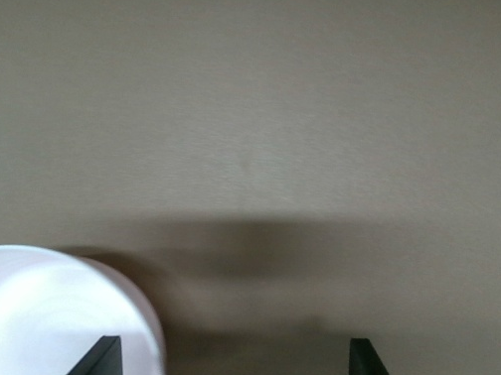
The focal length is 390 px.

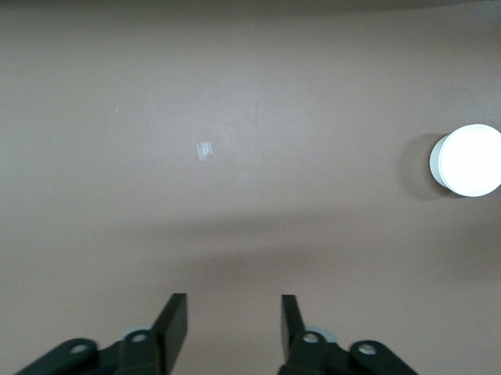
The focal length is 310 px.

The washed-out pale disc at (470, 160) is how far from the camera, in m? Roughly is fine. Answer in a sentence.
The camera is separated from the washed-out pale disc at (470, 160) by 0.54 m.
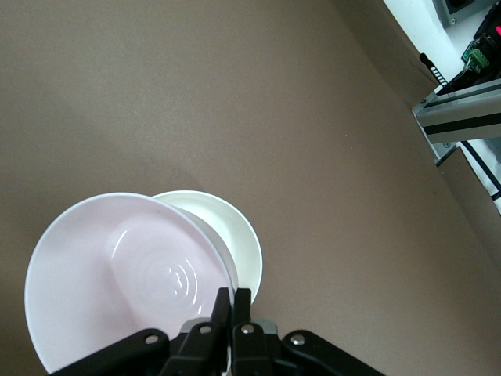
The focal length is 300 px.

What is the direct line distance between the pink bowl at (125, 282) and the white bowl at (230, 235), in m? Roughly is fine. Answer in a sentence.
The vector from the pink bowl at (125, 282) to the white bowl at (230, 235) has a length of 0.10 m.
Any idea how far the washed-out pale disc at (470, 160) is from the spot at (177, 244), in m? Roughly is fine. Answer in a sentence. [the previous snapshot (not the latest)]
The washed-out pale disc at (470, 160) and the spot at (177, 244) are 0.53 m apart.
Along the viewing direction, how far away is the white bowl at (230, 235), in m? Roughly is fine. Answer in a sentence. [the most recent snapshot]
The white bowl at (230, 235) has a depth from the camera of 0.27 m.
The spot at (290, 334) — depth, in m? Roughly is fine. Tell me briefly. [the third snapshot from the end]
The depth of the spot at (290, 334) is 0.19 m.
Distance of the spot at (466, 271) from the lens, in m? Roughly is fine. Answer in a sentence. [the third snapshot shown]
From where the picture was taken, the spot at (466, 271) is about 0.37 m away.
